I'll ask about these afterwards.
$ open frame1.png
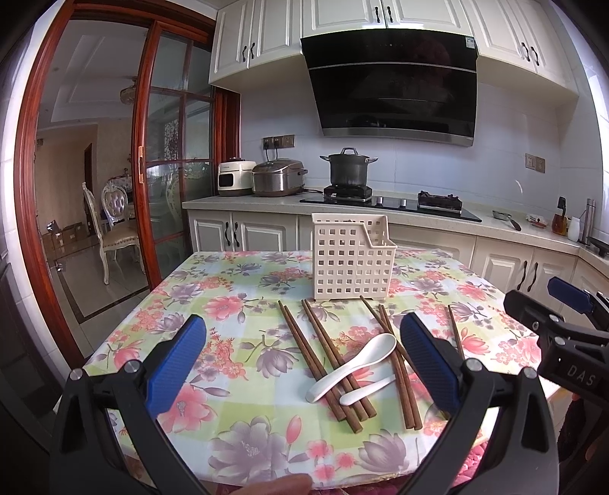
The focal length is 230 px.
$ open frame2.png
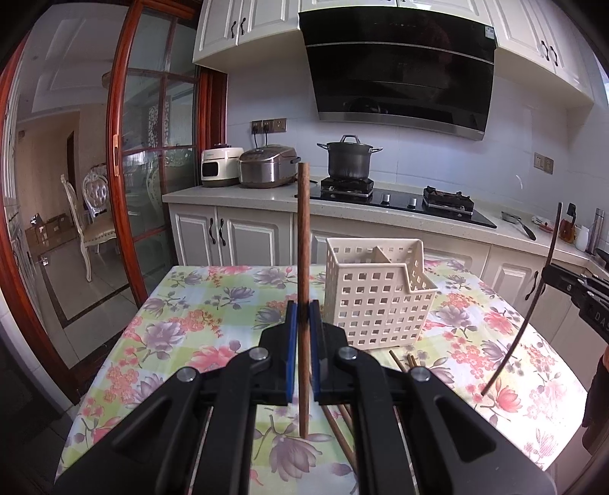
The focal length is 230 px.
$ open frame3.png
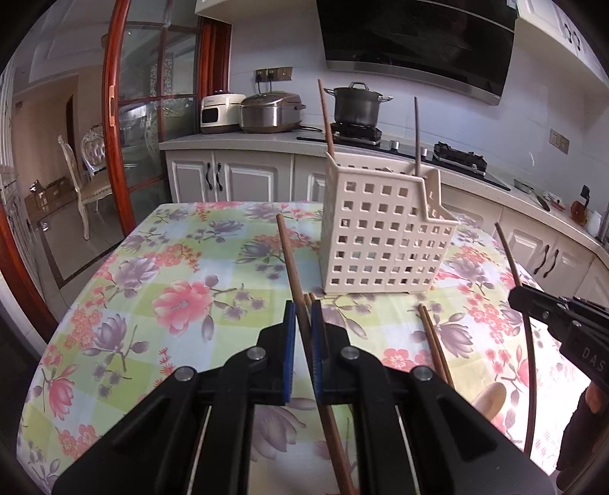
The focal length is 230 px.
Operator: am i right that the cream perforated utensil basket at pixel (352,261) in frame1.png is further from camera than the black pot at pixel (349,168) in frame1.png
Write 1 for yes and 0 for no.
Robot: 0
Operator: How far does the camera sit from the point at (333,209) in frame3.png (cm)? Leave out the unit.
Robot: 21.4
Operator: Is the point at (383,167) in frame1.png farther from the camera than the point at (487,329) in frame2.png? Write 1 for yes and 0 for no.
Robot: 1
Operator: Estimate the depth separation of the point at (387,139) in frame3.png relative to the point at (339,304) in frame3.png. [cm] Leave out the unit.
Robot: 81.3
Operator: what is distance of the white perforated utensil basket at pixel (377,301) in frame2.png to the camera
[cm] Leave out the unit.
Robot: 27.6
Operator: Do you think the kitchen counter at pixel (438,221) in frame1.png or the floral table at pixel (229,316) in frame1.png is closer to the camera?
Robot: floral table
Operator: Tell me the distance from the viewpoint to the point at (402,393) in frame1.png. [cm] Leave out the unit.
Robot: 21.3
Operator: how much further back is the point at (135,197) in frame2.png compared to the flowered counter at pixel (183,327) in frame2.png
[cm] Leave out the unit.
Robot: 73.3
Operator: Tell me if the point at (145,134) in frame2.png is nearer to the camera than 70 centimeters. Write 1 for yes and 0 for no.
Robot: 0
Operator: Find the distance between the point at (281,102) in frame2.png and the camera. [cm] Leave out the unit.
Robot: 126.0
